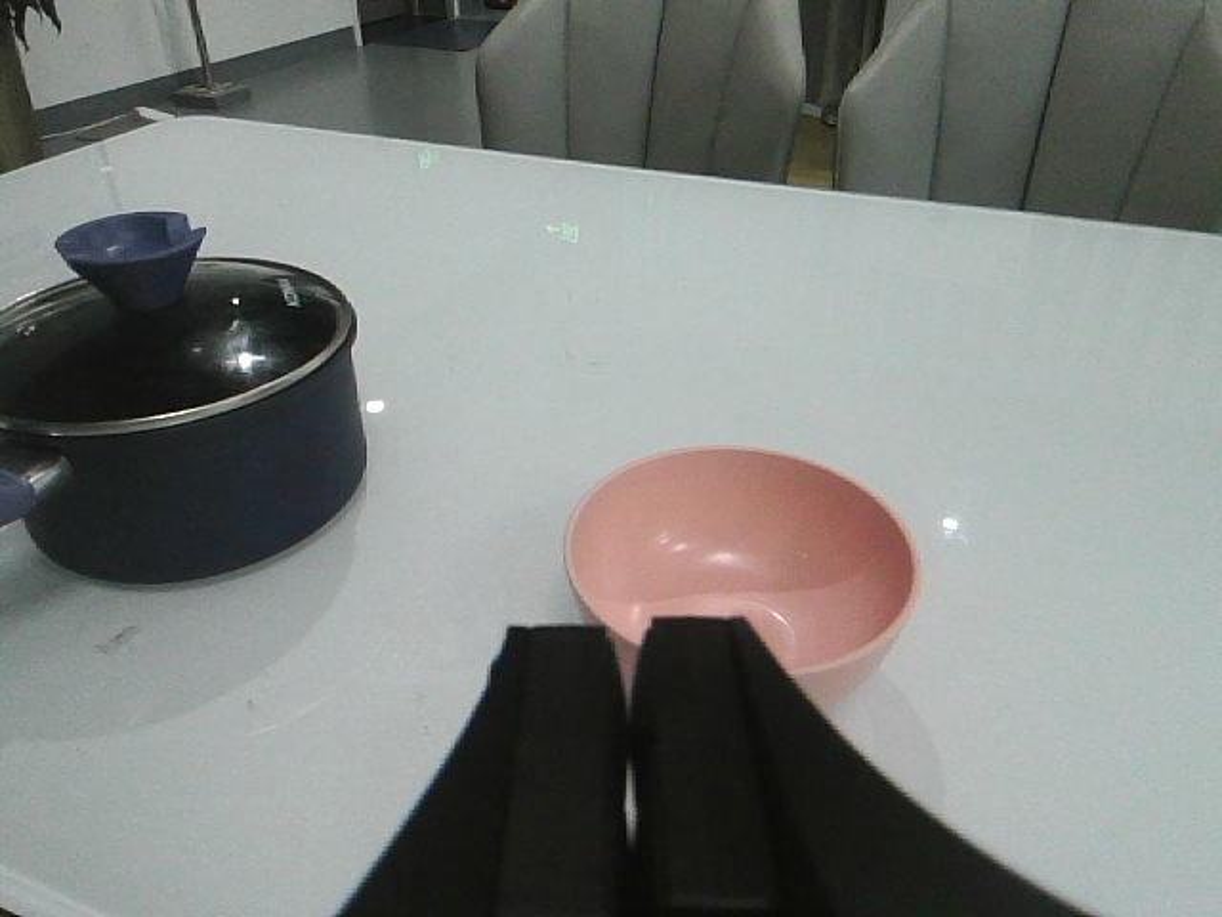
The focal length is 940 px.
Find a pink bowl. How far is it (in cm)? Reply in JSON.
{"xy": [743, 553], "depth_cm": 41.4}
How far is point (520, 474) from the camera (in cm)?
49.8
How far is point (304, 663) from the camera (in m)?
0.388
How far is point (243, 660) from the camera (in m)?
0.389
